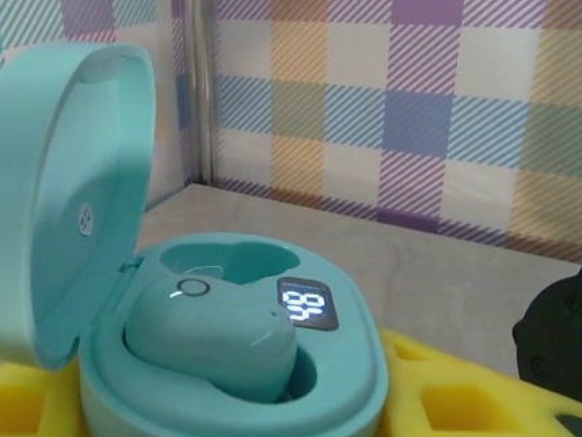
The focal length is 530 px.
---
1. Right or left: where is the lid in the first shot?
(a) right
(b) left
b
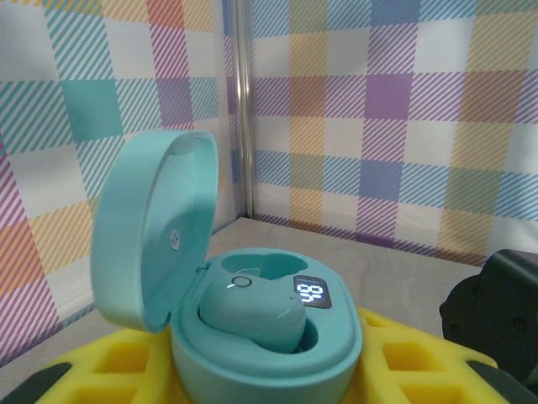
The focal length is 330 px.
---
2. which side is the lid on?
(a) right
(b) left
b
